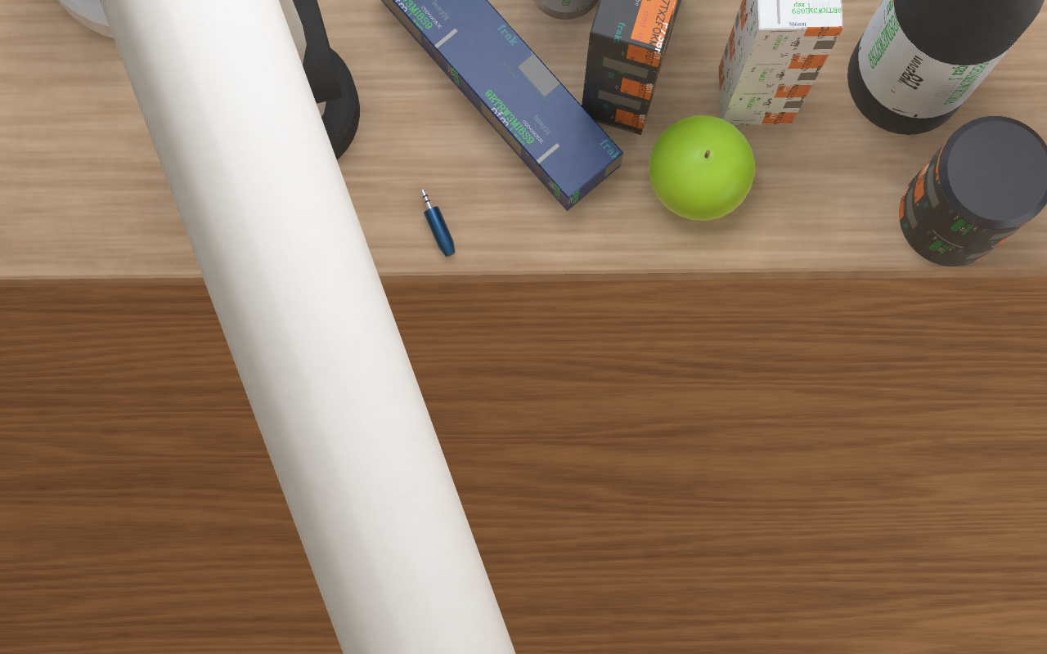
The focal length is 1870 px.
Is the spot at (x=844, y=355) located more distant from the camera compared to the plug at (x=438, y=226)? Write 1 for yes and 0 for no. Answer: 1
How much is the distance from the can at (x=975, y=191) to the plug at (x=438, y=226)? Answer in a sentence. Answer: The distance separating the can at (x=975, y=191) and the plug at (x=438, y=226) is roughly 0.33 meters.
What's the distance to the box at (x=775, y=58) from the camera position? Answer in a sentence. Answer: Seen from the camera, the box at (x=775, y=58) lies at a depth of 1.05 meters.
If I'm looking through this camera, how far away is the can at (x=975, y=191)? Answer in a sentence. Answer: The can at (x=975, y=191) sits 1.06 meters from the camera.
